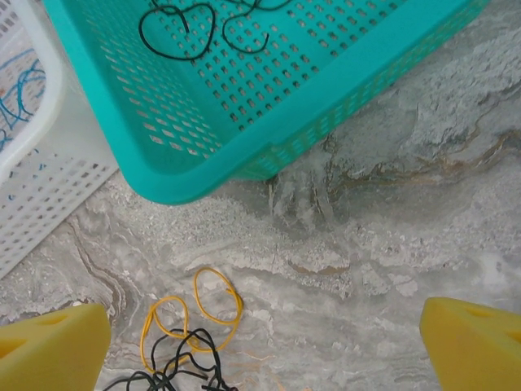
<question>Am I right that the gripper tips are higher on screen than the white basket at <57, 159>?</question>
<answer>No.</answer>
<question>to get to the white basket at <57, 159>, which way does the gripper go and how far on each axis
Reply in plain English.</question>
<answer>Move 14.1 cm left, 0.2 cm up and 13.8 cm forward.</answer>
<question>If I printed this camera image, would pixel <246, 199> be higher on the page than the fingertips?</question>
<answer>Yes.</answer>
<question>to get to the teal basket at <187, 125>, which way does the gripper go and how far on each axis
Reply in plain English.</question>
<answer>Move 5.0 cm left, 2.3 cm up and 14.4 cm forward.</answer>
